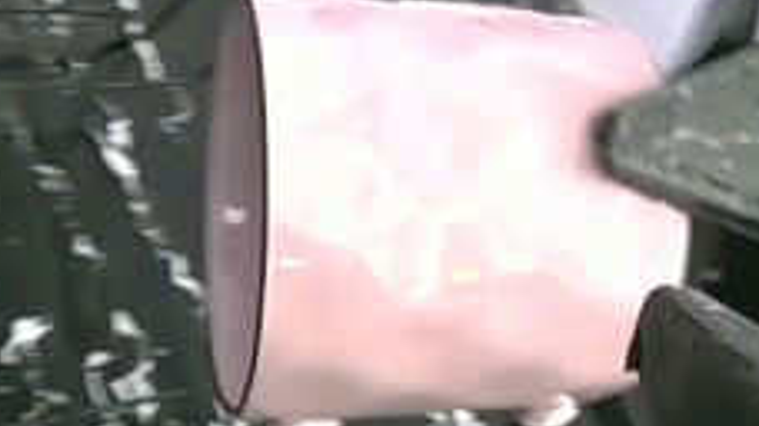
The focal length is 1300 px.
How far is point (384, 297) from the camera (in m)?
0.237
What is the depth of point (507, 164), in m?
0.241
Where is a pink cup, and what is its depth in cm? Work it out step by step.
Position in the image: (421, 244)
Opposite edges: (446, 4), (446, 407)
Apparent span = 407 - 4 = 403 px
True span: about 7.9 cm
Depth = focal length * true span / apparent span = 1300 * 7.9 / 403 = 25.5 cm
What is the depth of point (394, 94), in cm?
24.0
